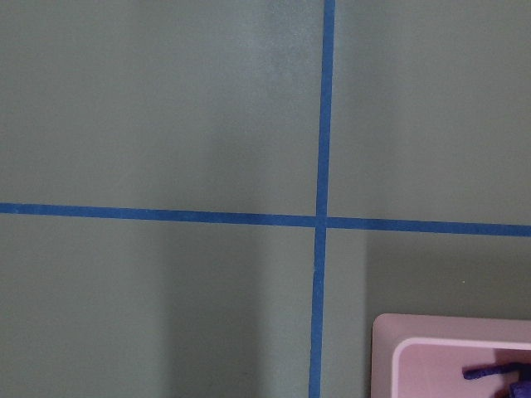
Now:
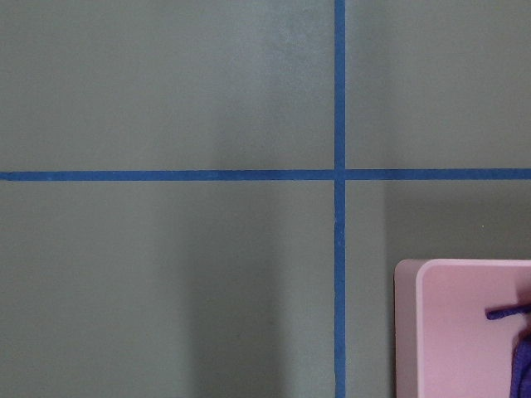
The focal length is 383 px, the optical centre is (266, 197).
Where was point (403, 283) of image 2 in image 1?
[380, 346]
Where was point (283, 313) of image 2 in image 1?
[257, 363]
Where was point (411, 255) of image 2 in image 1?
[391, 309]
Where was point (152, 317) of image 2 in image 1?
[121, 362]
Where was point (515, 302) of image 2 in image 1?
[493, 361]
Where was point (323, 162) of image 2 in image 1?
[305, 208]
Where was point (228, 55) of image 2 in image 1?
[210, 90]
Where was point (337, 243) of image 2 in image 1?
[315, 293]
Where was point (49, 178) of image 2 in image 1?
[16, 211]
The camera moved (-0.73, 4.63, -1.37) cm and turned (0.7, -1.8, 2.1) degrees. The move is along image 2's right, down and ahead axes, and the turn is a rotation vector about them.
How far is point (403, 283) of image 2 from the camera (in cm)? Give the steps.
Same point in image 1: (380, 346)
Lens distortion: small
Corrected for the turn = (380, 346) rotated by (-0.7, 1.8, -2.1) degrees = (399, 348)
Parallax in y = 348 − 283 = 65 px
Pixels from centre = 348 − 197 = 151 px
Depth = (focal length × move down − pixels from centre × move ahead) ÷ parallax = (383 × 4.63 − 151 × (-1.37)) ÷ 65 = (1773.29 − (-206.87)) ÷ 65 = 1980.16 ÷ 65 = 30.5 cm
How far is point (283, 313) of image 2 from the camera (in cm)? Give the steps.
Same point in image 1: (257, 363)
Lens distortion: small
Corrected for the turn = (257, 363) rotated by (-0.7, 1.8, -2.1) degrees = (275, 369)
Parallax in y = 369 − 313 = 56 px
Pixels from centre = 369 − 197 = 172 px
Depth = (focal length × move down − pixels from centre × move ahead) ÷ parallax = (383 × 4.63 − 172 × (-1.37)) ÷ 56 = (1773.29 − (-235.64)) ÷ 56 = 2008.93 ÷ 56 = 35.9 cm
